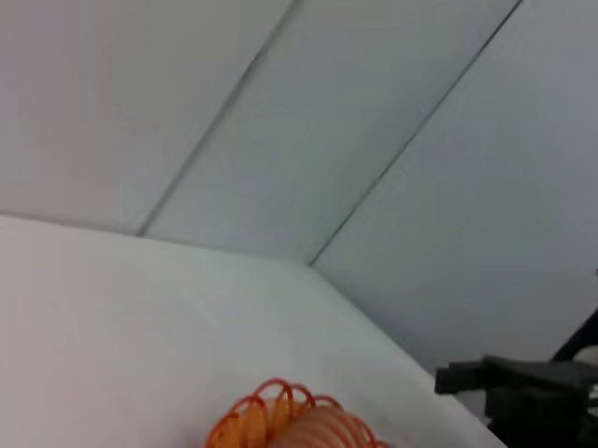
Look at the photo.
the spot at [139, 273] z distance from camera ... 49.9 centimeters
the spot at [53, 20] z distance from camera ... 37.6 centimeters
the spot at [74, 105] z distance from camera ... 42.5 centimeters
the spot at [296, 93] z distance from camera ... 60.1 centimeters
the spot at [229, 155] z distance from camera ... 58.6 centimeters
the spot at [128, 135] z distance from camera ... 47.9 centimeters
